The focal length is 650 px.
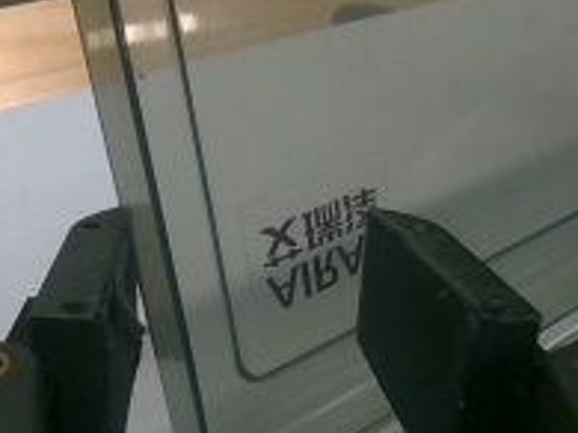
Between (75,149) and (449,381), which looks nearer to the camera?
(449,381)

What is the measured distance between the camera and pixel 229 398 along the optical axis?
97 mm

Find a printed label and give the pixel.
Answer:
(321, 247)

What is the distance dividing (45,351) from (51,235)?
11.1 centimetres

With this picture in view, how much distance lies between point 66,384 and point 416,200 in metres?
0.078

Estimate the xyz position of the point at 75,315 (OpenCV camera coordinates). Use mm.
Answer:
(-24, 11, 71)

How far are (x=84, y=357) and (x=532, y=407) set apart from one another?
5.0 cm

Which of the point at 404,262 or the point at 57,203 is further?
the point at 57,203

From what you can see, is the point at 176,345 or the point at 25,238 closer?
the point at 176,345

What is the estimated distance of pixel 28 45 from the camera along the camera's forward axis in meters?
0.273

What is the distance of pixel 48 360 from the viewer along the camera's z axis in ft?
0.227

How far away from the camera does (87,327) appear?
6.9cm

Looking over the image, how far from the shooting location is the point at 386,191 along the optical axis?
11.8 cm

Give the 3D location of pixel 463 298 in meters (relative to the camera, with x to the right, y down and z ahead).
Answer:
(0.019, 0.009, 0.075)

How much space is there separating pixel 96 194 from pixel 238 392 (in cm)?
10.9

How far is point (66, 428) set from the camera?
0.071 metres

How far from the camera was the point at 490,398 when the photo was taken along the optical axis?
0.074 m

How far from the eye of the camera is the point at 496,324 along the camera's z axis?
2.86 inches
